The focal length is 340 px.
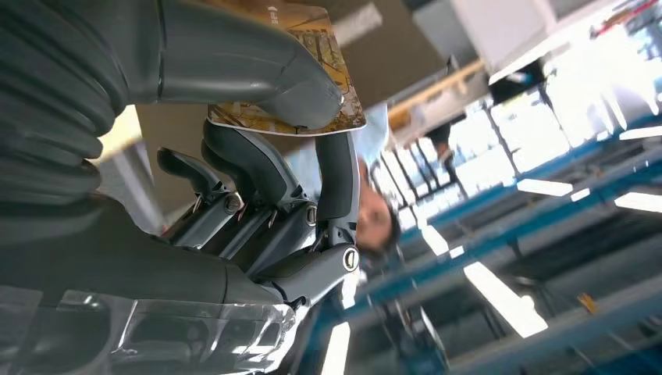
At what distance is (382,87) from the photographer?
0.336m

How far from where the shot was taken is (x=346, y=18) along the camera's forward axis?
367mm

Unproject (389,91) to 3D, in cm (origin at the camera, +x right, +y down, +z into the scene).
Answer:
(5.9, -10.0, 33.2)

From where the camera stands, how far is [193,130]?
0.386 metres

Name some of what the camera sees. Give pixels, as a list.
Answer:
- gold patterned card (348,109)

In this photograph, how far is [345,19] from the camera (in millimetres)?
367

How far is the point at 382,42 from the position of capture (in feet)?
1.143

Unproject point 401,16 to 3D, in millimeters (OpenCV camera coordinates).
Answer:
(75, -184, 349)

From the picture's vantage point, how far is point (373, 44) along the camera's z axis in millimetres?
351

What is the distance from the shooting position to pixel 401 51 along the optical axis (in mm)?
340

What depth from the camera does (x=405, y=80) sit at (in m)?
0.331
